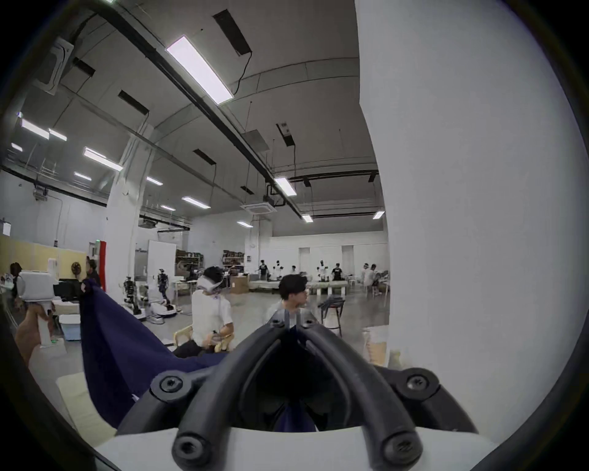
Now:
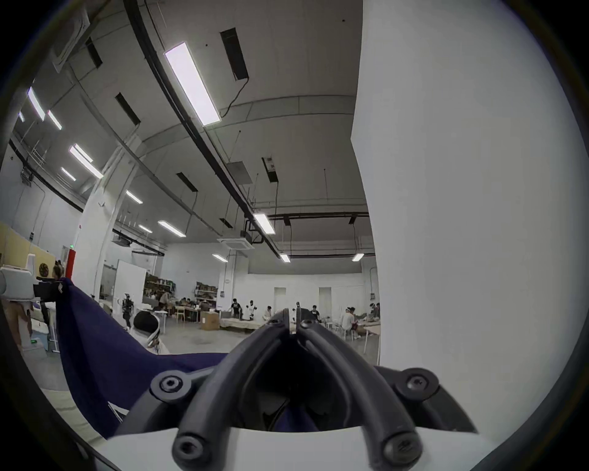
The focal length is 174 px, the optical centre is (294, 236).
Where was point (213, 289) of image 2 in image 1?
[239, 254]
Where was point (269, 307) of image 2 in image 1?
[294, 267]
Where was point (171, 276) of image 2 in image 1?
[198, 248]
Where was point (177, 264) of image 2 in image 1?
[203, 236]
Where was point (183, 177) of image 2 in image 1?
[200, 153]
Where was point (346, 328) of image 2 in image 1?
[367, 285]
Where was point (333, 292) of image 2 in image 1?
[355, 249]
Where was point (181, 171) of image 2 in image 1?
[197, 147]
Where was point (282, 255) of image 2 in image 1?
[304, 216]
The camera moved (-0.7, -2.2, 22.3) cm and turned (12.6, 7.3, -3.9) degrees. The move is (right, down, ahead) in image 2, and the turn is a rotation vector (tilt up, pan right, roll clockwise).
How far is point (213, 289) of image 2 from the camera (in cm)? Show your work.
Match in image 1: (239, 254)
Lens distortion: too large to triangulate
Depth by eye: about 835.1 cm
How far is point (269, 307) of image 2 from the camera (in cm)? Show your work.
Match in image 1: (294, 267)
Lens distortion: small
With the camera's turn undone = (294, 267) rotated by (-12.6, -7.3, 3.9) degrees = (267, 308)
Shift in x = 267 - 269 = -2 px, too small to triangulate
Depth by eye: about 787.2 cm
